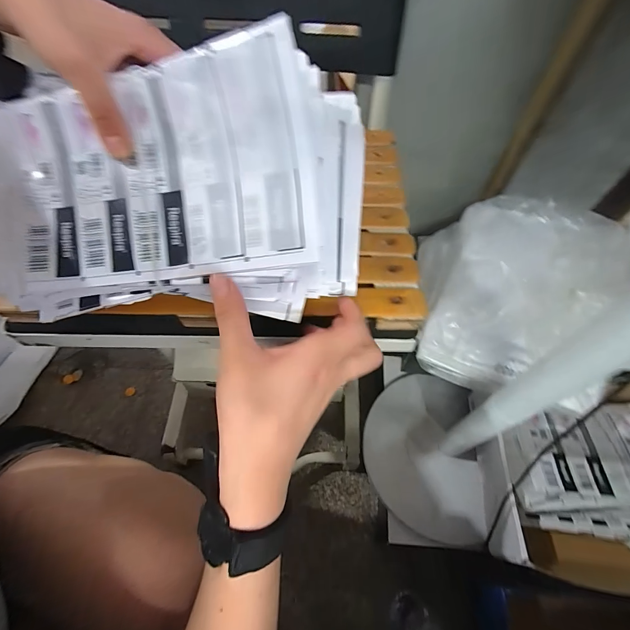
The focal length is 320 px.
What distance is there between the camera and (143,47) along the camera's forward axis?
24.3cm

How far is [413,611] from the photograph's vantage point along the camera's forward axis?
0.534 m

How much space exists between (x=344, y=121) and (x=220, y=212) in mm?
124

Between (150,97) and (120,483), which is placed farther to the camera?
(120,483)

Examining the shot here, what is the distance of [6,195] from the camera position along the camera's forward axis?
262 mm

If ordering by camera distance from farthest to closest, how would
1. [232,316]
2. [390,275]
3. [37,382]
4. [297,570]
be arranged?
[37,382] > [297,570] > [390,275] > [232,316]

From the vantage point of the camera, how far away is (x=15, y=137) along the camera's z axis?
0.842 ft

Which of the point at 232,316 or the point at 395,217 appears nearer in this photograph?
the point at 232,316

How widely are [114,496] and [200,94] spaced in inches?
13.83

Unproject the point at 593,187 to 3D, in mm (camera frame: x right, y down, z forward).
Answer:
(529, -242, 616)

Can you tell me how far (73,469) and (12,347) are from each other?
2.128 feet

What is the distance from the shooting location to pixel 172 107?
23.6 cm

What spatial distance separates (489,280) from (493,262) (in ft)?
0.088

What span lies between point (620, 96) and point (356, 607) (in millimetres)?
941

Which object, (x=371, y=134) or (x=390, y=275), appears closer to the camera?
(x=390, y=275)

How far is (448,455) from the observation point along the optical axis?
54.6 cm

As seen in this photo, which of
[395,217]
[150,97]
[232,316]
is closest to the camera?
[232,316]

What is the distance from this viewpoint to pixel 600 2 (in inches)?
14.32

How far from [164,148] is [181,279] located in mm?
95

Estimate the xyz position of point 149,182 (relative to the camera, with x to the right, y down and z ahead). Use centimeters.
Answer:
(-12.2, -9.7, 24.7)

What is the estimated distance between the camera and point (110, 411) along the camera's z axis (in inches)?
29.86

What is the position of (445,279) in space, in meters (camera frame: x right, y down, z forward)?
(0.193, -0.051, 0.476)

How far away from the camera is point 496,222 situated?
48.6 cm
